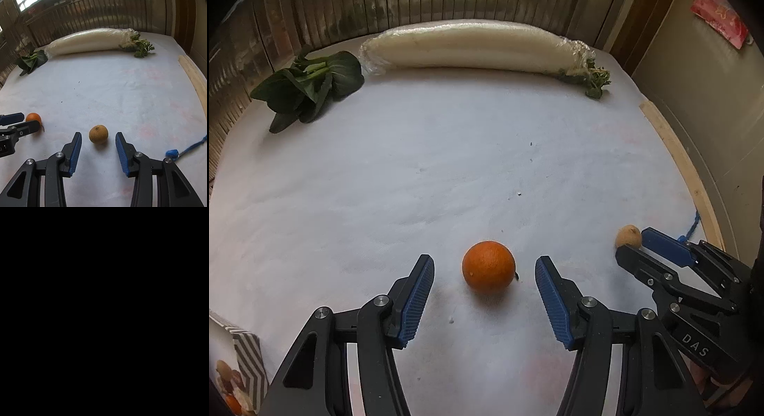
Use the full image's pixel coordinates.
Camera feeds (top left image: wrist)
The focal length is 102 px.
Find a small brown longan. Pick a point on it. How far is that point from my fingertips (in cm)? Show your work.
Where the fingertips would meet: at (97, 137), depth ≈ 12.9 cm
Small brown longan: at (98, 134), depth ≈ 11.9 cm
Ahead = object depth − fingertip depth = 11.9 − 12.9 = -1.0 cm
Right of the fingertips ≈ 0.1 cm
Down from the fingertips ≈ -0.7 cm
Distance = √(ahead² + right² + down²) = √((-1.0)² + 0.1² + (-0.7)²) = 1.2 cm
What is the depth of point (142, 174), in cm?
5.3
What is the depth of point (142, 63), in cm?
20.0
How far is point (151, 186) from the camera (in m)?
0.042
